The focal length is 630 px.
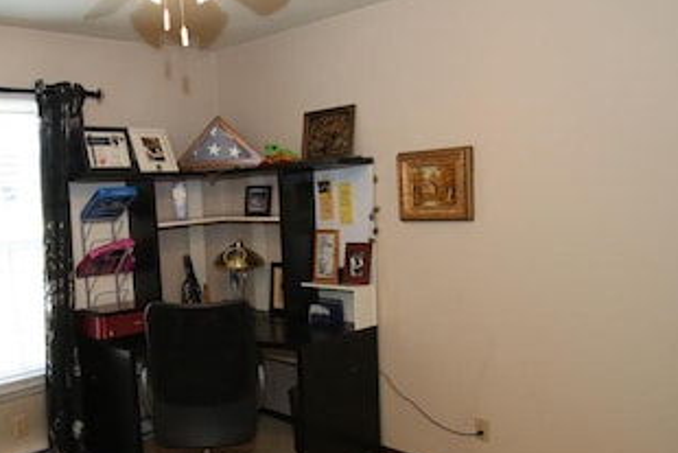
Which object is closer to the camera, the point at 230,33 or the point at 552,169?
the point at 552,169

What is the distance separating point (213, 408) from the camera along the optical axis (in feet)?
8.62

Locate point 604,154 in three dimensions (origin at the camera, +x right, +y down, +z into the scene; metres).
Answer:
(1.01, -0.26, 2.69)

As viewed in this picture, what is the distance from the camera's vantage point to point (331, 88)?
11.6 ft

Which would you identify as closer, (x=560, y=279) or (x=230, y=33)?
(x=560, y=279)

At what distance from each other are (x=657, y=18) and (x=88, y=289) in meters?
2.91

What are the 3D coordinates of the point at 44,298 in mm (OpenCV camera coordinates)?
(-1560, 380, 3086)

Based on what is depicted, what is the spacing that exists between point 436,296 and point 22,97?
7.68ft

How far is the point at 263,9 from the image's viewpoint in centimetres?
323

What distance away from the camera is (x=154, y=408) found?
8.69 feet

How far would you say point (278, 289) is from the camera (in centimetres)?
381

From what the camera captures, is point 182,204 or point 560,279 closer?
point 560,279

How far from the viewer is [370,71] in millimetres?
3365

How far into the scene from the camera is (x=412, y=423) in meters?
3.32

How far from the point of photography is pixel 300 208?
361 centimetres

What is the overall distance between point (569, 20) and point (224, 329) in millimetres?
1852

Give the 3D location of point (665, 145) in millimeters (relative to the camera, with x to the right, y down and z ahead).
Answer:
(1163, -278, 2554)

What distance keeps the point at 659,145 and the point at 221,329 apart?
180 cm

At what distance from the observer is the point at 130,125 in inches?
143

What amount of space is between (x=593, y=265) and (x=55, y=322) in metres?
2.54

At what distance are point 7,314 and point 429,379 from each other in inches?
87.8
